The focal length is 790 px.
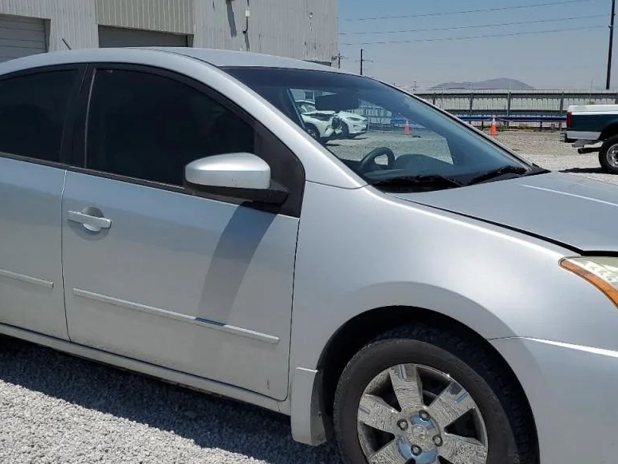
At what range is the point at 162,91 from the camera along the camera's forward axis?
3.50 m

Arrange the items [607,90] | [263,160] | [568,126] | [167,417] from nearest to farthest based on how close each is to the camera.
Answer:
[263,160], [167,417], [568,126], [607,90]

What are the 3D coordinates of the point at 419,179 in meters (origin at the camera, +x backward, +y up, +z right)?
(-3.12, 0.20, 0.43)

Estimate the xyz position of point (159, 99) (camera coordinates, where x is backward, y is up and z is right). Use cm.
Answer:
(-349, 57, -64)

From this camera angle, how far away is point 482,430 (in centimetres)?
258

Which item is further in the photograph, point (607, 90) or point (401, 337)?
point (607, 90)

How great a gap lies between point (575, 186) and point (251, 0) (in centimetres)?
3623

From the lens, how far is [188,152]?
3348 mm

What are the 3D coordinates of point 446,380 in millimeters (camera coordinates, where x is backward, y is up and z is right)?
(-2641, -500, 466)

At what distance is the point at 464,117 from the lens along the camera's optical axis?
1572 inches

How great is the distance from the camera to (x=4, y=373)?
439 cm

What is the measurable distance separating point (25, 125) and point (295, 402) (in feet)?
6.58

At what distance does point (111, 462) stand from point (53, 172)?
135 cm

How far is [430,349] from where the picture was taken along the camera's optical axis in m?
2.64

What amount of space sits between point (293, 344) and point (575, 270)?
3.48ft

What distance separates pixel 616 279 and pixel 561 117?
3870cm

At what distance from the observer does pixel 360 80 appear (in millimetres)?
4059

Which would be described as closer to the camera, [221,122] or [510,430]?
[510,430]

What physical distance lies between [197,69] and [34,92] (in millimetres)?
1025

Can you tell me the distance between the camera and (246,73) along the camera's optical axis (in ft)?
11.4

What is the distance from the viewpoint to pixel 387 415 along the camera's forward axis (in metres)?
2.77

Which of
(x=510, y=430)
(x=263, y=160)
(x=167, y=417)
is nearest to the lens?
(x=510, y=430)

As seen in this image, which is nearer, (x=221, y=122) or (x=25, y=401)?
(x=221, y=122)
